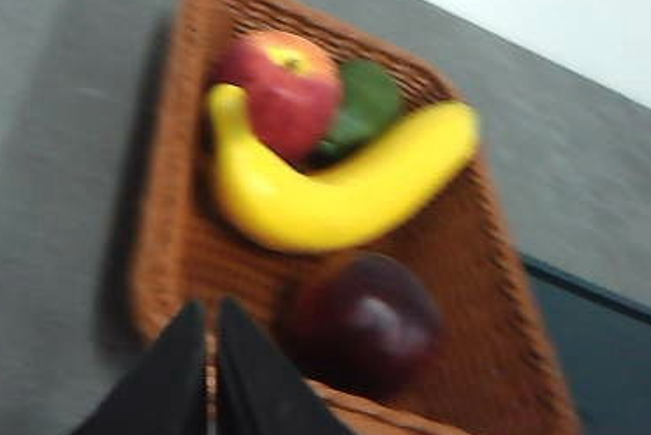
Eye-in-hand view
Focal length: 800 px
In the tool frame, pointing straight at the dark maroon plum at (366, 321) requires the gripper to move down.
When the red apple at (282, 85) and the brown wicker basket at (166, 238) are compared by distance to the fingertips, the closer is the brown wicker basket.
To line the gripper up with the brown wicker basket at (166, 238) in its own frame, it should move 1.8cm to the left and 6.9cm down.
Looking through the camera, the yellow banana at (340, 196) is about 38.4cm away.
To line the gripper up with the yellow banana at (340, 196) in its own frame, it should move 6.1cm to the right and 9.3cm down.
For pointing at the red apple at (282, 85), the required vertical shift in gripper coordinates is down.
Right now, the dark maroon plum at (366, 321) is 20.9cm from the gripper tips.
